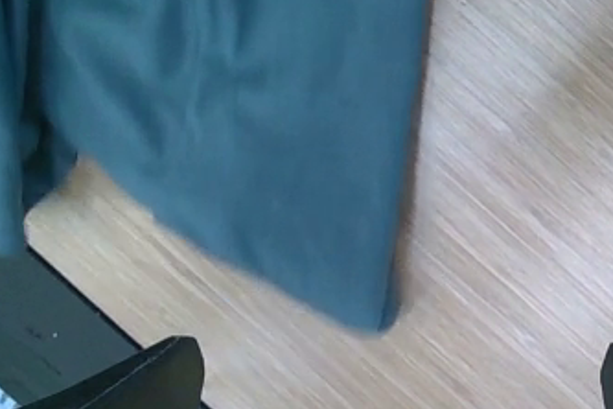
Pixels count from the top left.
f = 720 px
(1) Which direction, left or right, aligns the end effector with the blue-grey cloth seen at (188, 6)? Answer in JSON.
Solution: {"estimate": "left"}
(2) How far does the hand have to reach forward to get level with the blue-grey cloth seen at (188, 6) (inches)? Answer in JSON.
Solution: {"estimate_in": 9}
